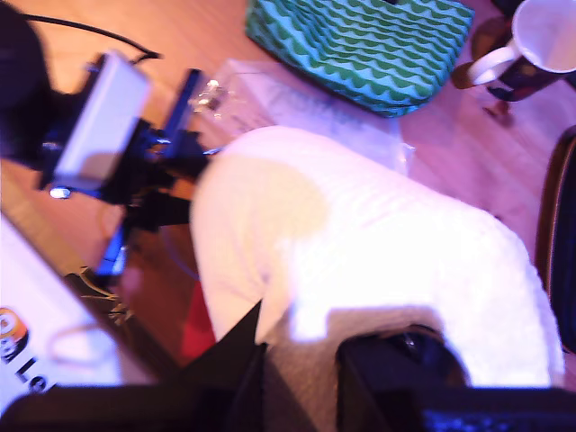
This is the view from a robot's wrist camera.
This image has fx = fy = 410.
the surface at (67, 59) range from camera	436 millimeters
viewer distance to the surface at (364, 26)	432 millimeters
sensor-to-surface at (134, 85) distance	215 millimeters
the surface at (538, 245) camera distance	427 millimeters
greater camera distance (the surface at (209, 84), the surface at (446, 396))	The surface at (209, 84)
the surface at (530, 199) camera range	436 millimeters
